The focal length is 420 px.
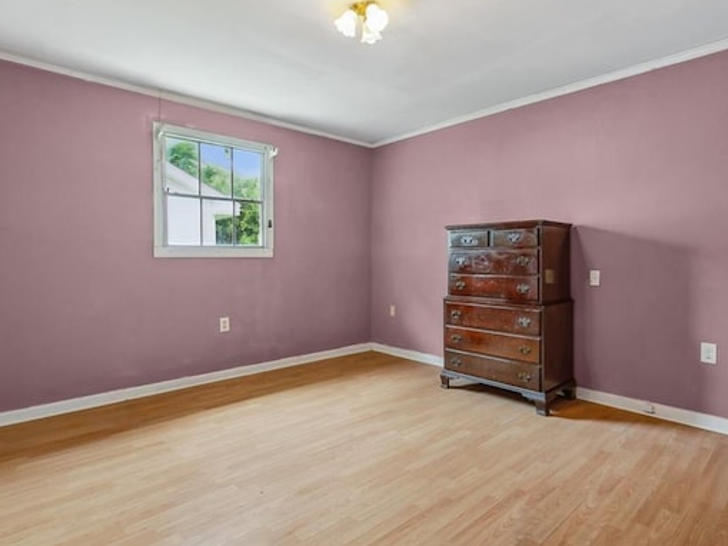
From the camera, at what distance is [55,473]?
2.26 metres

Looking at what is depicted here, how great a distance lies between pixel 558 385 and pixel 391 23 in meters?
2.62

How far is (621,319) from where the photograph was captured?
2831mm

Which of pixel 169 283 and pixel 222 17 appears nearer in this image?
pixel 222 17

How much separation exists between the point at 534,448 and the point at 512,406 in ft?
2.10

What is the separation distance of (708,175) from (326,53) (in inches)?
99.6

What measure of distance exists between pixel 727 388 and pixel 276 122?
4096 millimetres

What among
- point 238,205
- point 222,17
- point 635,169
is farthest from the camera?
point 238,205

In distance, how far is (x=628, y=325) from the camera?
280 centimetres

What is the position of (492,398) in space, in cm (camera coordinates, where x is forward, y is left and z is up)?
(313, -99, -95)

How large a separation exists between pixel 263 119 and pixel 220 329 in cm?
198

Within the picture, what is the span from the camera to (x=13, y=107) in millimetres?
2894

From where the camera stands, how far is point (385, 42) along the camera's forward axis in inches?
99.5

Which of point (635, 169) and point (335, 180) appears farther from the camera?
point (335, 180)

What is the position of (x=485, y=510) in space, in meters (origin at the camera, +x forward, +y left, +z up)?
(1.77, -0.52, -1.02)

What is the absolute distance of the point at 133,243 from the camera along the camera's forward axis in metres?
3.37

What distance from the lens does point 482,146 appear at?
371cm

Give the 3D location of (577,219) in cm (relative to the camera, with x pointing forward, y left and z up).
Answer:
(308, -164, 41)

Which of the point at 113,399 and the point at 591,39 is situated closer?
the point at 591,39

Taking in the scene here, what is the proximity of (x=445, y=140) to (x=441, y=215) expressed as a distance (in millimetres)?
731

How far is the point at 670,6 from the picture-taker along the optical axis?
2.03 m

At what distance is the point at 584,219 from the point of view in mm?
3038

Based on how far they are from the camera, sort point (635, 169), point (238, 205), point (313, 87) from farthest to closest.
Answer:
point (238, 205)
point (313, 87)
point (635, 169)
